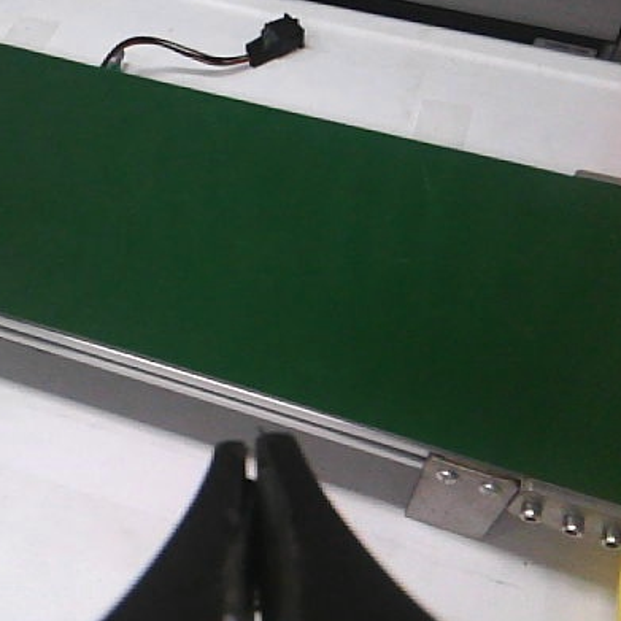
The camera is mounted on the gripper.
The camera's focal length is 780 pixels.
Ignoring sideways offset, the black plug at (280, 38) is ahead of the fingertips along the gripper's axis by 43 cm.
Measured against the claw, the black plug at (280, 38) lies right.
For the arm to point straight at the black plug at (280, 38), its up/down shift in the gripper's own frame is 4 cm up.
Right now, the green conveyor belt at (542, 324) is 23 cm from the gripper tips.
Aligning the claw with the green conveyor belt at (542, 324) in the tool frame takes 11 cm right and 5 cm down.
